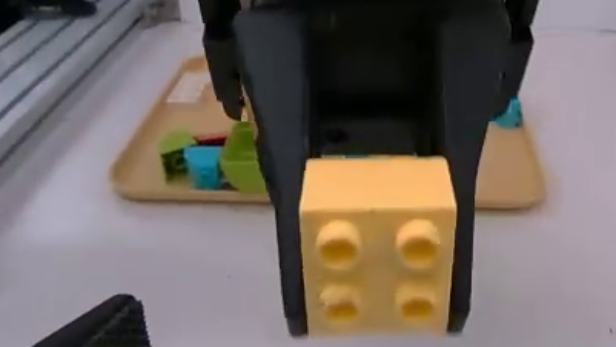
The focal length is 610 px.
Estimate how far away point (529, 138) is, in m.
0.60
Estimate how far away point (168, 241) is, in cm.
46.5
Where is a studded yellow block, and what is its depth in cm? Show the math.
Position in the image: (377, 215)
Edge pixels: (377, 158), (377, 332)
Apparent span = 332 - 158 = 174 px
Actual span ≈ 3.6 cm
Depth = focal length × actual span / apparent span = 610 × 3.6 / 174 = 12.6 cm
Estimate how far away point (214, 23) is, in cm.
18.5
